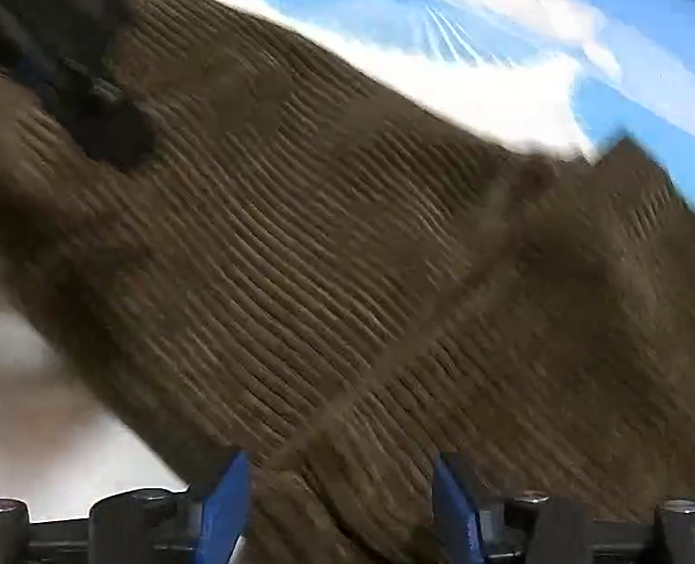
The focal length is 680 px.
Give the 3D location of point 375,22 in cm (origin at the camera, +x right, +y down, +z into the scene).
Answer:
(2.2, -20.3, 50.7)

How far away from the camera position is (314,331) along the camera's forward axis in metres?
0.27

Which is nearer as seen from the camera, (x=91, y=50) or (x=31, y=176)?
(x=91, y=50)

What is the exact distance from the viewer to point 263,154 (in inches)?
13.06

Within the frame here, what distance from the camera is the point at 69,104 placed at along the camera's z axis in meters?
0.17

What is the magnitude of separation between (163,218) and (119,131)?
117 millimetres

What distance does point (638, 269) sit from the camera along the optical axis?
262mm

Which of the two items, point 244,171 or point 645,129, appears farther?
point 645,129

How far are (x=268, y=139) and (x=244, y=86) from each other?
41 millimetres

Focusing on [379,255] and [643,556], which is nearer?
[643,556]

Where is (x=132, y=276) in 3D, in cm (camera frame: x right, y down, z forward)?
(-8.9, -0.3, 27.3)

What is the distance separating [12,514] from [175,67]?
312mm

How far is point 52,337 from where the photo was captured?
0.869 ft

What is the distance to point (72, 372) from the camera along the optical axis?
0.843ft

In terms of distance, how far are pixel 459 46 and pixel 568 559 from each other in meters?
0.49

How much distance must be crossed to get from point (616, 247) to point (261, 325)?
0.486ft

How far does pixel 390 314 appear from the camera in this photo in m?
0.27

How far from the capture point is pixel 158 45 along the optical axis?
0.36 m

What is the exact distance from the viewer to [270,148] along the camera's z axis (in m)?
0.34

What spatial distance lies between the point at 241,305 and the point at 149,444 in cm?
6.7

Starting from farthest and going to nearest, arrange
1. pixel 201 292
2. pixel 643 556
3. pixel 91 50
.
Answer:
1. pixel 201 292
2. pixel 91 50
3. pixel 643 556

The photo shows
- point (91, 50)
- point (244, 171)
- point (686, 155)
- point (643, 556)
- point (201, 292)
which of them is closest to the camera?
point (643, 556)

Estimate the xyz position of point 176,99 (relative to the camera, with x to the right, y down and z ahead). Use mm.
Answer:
(-88, -95, 340)
